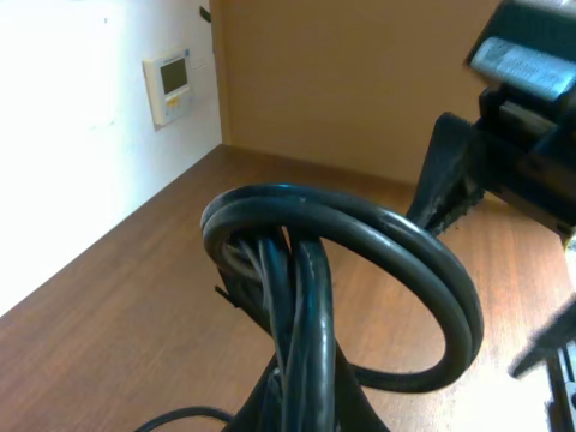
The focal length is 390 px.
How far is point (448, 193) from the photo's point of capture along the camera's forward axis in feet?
0.632

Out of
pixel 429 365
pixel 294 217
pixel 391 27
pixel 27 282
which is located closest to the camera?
pixel 294 217

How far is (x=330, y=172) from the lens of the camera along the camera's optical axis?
927 mm

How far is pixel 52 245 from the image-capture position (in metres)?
0.626

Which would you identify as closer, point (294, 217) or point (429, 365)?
point (294, 217)

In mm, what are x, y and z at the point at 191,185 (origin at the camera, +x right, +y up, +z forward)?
(-208, 67, 868)

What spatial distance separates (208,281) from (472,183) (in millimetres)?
503

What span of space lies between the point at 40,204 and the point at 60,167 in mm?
62

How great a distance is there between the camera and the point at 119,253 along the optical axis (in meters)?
0.686

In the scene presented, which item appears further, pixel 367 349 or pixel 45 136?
pixel 45 136

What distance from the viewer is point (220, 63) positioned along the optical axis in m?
0.927

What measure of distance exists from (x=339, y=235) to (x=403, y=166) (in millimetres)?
849

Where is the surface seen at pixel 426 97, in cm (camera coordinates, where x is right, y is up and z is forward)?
(28.8, 24.5, 78.7)

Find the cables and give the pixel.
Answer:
(341,270)

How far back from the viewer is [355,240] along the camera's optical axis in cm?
8.2

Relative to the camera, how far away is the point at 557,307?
0.586 metres

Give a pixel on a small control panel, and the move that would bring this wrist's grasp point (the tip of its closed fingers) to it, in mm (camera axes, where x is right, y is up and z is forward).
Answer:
(173, 78), offset (-230, 304, 687)

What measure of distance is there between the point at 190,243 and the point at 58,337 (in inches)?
9.58

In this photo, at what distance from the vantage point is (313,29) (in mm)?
809
